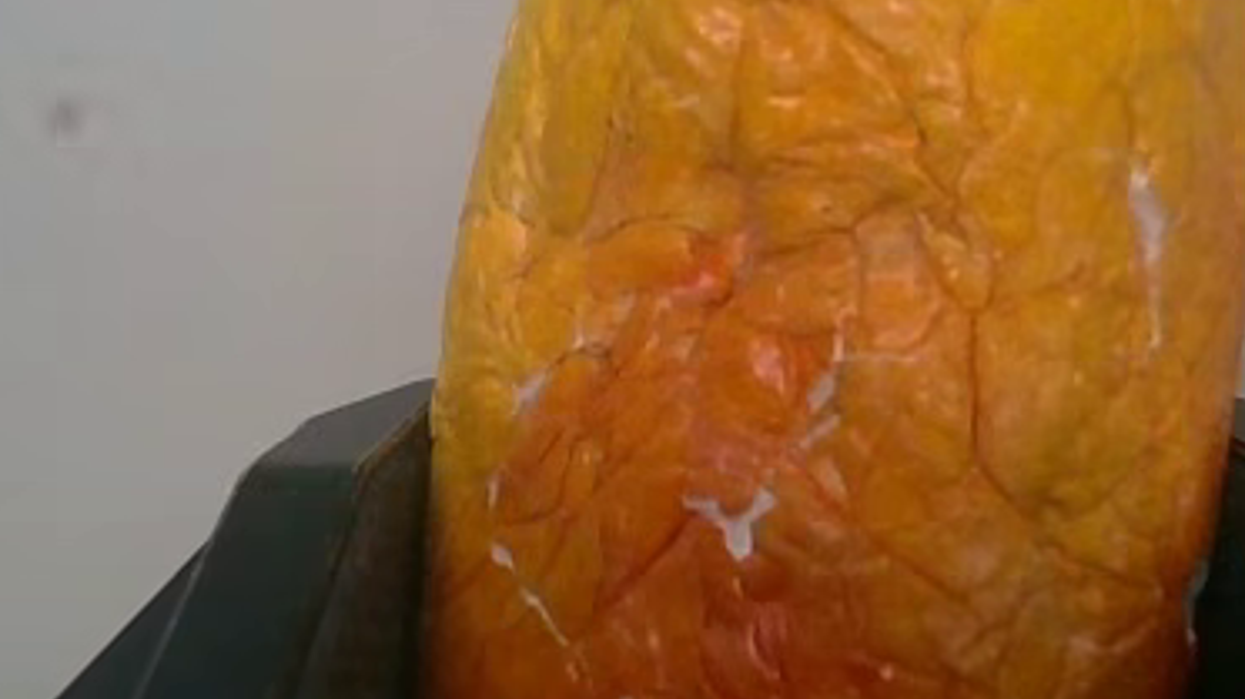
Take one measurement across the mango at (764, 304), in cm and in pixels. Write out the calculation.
Physical size ≈ 4.6 cm
Edges: (453, 279), (1243, 344)
Apparent size = sqrt((1243 - 453)^2 + (344 - 279)^2) = 793 px
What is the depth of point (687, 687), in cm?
6.6
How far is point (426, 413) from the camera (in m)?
0.084
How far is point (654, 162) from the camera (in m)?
0.071
